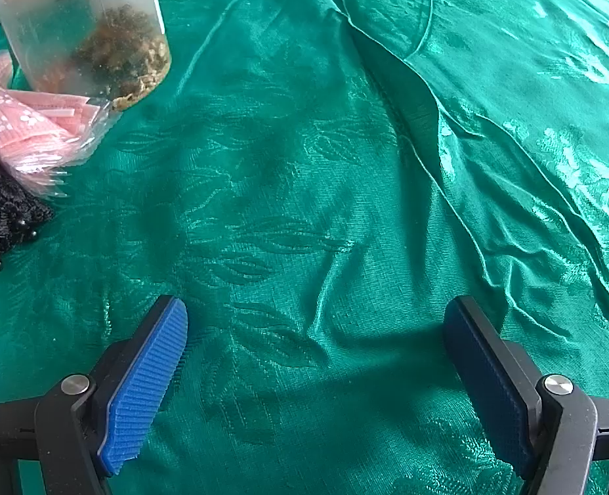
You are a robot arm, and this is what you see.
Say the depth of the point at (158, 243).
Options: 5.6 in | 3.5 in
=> 5.6 in
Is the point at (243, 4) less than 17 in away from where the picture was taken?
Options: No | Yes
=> Yes
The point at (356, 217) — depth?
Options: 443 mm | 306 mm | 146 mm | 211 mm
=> 146 mm
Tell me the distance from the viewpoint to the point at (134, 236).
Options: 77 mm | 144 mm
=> 144 mm
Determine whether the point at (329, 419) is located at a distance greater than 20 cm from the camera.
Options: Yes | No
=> No
